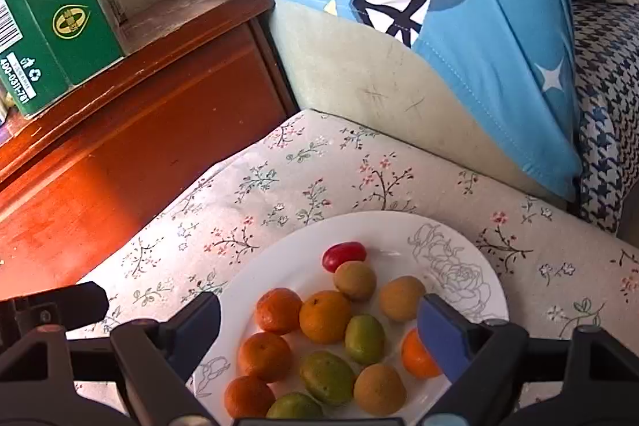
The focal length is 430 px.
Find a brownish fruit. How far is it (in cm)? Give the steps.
Pixel: (398, 297)
Edges: (391, 319), (409, 275)
Apparent span = √((409 − 391)² + (319 − 275)²) = 48 px
Real span ≈ 2.8 cm
Distance = focal length × real span ÷ apparent span = 430 × 2.8 ÷ 48 = 25.1 cm
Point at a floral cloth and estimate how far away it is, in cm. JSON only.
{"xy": [566, 273], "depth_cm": 23.6}
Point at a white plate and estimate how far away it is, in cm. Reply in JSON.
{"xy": [402, 242], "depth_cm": 29.5}
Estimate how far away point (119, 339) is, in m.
0.081
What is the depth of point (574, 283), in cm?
22.9
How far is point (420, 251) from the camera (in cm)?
28.4
